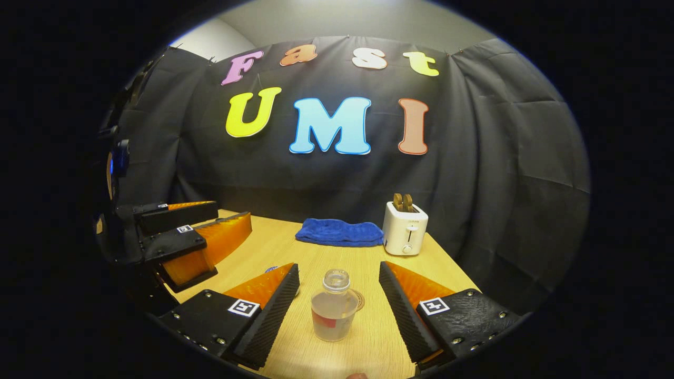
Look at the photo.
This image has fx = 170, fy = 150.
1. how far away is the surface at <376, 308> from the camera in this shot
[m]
Roughly 0.278 metres
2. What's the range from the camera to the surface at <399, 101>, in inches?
Roughly 24.6 inches
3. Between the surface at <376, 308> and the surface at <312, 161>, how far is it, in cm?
Roughly 63.2 centimetres
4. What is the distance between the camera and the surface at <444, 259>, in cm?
Roughly 44.6 centimetres
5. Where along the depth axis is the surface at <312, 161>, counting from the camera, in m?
Roughly 0.691 metres
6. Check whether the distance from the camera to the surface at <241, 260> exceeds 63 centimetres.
No
